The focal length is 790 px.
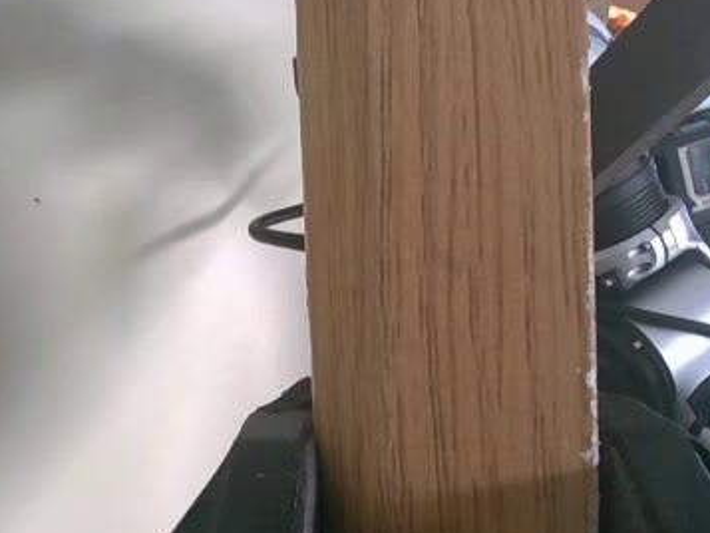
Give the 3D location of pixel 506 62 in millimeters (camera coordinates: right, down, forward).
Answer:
(15, -20, 80)

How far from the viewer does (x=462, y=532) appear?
7.4 centimetres

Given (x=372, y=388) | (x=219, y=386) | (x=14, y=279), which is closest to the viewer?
(x=372, y=388)

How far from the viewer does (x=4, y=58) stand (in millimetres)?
219

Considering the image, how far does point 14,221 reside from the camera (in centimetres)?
20.4

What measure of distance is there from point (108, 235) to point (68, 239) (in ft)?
0.07

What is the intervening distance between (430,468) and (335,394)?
0.039 feet

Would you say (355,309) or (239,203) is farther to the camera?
(239,203)

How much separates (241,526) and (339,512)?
13mm

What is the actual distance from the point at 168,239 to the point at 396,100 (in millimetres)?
212

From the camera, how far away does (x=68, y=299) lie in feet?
0.71

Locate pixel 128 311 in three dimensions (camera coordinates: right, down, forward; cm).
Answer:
(-6.9, 1.4, 24.3)

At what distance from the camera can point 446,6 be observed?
8.2cm

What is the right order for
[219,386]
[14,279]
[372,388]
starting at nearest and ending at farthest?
1. [372,388]
2. [14,279]
3. [219,386]

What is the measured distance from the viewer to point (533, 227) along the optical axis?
0.08 metres

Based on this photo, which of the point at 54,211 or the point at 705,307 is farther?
the point at 705,307

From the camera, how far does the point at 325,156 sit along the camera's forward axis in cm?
8.2

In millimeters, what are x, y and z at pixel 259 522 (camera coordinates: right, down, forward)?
(-8, 22, 66)

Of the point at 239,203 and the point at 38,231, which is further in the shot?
the point at 239,203

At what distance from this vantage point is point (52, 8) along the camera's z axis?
250 mm

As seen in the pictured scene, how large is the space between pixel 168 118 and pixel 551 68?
0.814 feet

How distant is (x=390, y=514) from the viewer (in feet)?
0.24
